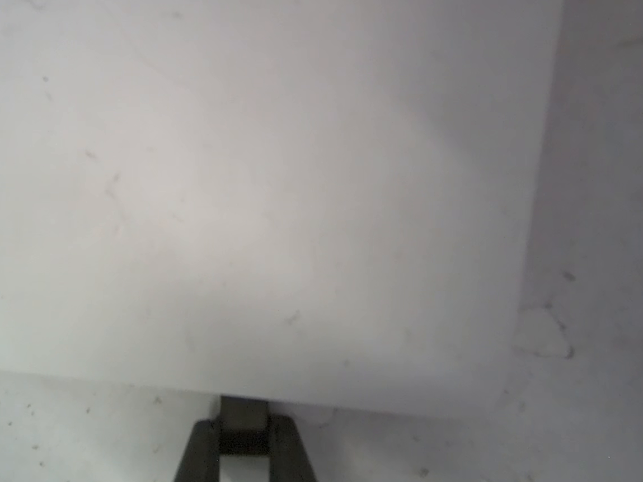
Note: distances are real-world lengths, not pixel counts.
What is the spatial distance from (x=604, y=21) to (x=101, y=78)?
99mm

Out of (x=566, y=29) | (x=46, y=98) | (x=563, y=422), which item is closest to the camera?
(x=46, y=98)

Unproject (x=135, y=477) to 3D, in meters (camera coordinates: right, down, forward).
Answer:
(-0.052, 0.062, 0.099)

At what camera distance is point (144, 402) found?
0.308 feet

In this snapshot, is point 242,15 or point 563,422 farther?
point 563,422

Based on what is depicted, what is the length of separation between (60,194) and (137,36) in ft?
0.114

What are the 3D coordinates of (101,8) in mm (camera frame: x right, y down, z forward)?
(-42, -42, 64)

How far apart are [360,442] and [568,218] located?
6.8 centimetres

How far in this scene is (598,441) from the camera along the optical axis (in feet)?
0.354

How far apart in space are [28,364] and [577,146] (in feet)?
0.451

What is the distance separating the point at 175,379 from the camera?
9.2 cm

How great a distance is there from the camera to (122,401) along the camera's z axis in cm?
9.3

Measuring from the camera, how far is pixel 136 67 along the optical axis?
0.066 m

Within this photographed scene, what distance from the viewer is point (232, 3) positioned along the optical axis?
6.7cm

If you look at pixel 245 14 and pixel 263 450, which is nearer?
pixel 245 14

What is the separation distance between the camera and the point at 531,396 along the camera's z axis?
0.341 ft

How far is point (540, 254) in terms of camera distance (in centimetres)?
9.6

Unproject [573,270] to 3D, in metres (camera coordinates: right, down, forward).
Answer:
(0.054, 0.006, 0.098)

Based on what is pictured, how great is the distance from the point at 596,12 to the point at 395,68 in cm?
3.9

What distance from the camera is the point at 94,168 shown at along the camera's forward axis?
2.74 inches

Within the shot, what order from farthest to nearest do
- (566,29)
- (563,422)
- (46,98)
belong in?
(563,422)
(566,29)
(46,98)

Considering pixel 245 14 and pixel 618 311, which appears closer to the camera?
pixel 245 14

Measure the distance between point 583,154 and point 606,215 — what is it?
0.014 m
